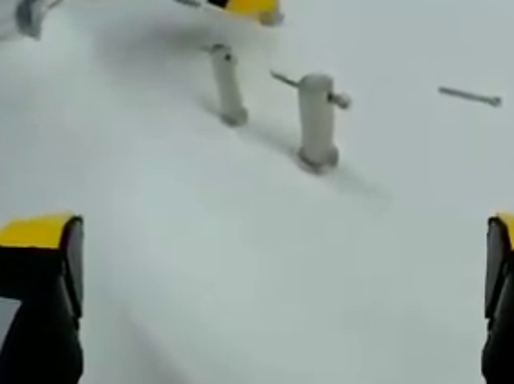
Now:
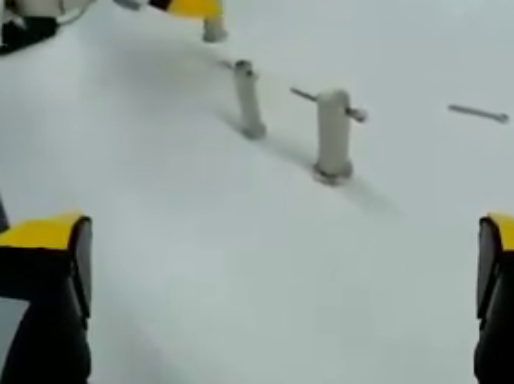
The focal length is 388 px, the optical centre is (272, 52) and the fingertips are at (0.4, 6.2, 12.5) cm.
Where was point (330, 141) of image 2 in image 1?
[314, 127]
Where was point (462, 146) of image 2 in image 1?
[452, 131]
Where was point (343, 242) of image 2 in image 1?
[329, 235]
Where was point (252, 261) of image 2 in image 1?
[235, 255]
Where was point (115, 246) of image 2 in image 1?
[107, 242]
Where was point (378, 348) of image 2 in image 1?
[367, 345]
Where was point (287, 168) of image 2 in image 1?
[270, 155]
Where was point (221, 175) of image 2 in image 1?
[204, 164]
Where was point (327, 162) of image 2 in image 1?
[311, 150]
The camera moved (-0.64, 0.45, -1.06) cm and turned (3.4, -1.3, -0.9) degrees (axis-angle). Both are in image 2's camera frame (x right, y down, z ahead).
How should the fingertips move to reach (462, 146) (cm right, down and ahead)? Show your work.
Match in image 1: (452, 131)
Lens distortion: too large to triangulate
Depth ~ 25.4 cm
Right of the camera ~ 13.9 cm
Down from the camera ~ 6.9 cm
Offset = (right, down, depth) - fingertips = (13.9, 6.9, 25.4) - (0.4, 6.2, 12.5) = (13.5, 0.7, 12.9) cm
Between the fingers? no
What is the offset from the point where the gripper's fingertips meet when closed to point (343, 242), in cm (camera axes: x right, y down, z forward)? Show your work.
Match in image 1: (329, 235)
Lens distortion: too large to triangulate
Depth ~ 20.2 cm
Right of the camera ~ 4.1 cm
Down from the camera ~ 11.0 cm
Offset = (right, down, depth) - fingertips = (4.1, 11.0, 20.2) - (0.4, 6.2, 12.5) = (3.7, 4.8, 7.7) cm
Between the fingers? no
